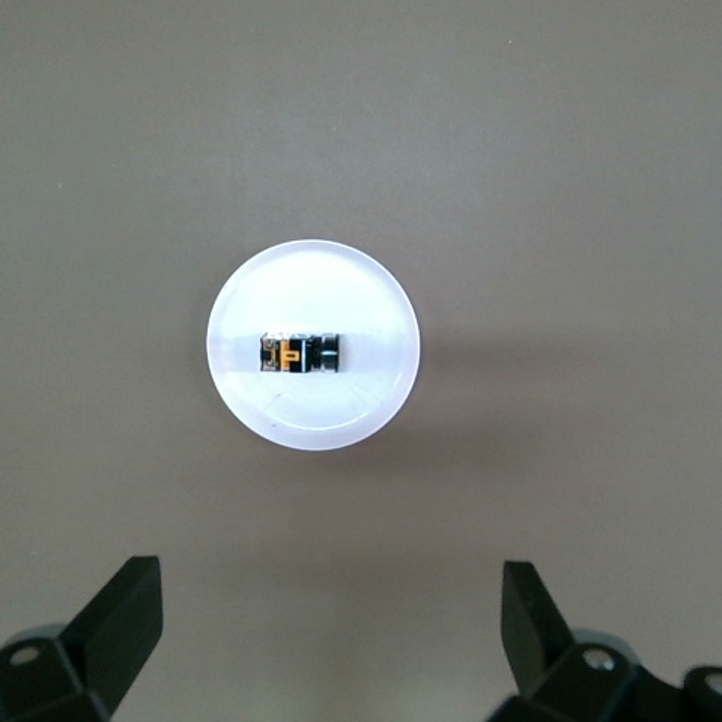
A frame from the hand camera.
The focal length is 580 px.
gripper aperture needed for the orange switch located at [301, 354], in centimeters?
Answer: 3.3 centimeters
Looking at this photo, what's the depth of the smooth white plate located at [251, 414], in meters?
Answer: 0.528 meters
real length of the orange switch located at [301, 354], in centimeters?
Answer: 6.7 centimeters
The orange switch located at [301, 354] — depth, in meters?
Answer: 0.488 meters
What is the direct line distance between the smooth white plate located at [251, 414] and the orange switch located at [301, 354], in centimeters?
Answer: 8.3 centimeters
